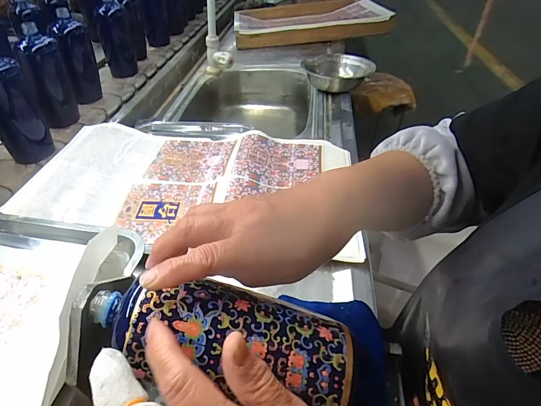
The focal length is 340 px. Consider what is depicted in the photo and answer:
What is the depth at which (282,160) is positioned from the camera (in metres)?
0.593

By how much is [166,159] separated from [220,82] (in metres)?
0.461

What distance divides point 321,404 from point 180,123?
0.578 metres

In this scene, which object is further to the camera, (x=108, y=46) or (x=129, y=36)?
(x=129, y=36)

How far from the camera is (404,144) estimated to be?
13.60 inches

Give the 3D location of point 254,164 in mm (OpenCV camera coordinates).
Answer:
(-31, -64, 562)

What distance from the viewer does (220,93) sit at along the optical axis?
994mm

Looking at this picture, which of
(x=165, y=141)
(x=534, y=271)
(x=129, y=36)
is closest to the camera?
(x=534, y=271)

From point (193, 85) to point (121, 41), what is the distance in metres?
0.261

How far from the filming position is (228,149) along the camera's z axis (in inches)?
24.18

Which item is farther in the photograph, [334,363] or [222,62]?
[222,62]

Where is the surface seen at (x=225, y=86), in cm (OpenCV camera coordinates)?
(-14.0, -34.3, 98.9)

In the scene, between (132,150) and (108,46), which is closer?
(132,150)

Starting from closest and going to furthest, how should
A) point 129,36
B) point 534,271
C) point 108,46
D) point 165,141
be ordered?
point 534,271, point 165,141, point 108,46, point 129,36

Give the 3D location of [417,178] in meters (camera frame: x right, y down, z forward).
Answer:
(0.123, -0.021, 0.316)

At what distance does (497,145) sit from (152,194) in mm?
431

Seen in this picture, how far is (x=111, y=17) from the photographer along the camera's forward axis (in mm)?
865

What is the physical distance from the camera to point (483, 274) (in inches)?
9.41

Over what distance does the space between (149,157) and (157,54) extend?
620mm

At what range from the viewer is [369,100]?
144.5 centimetres

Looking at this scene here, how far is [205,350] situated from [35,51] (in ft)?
2.230

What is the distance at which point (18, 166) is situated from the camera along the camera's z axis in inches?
22.15

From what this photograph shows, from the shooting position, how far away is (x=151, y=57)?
3.382 feet
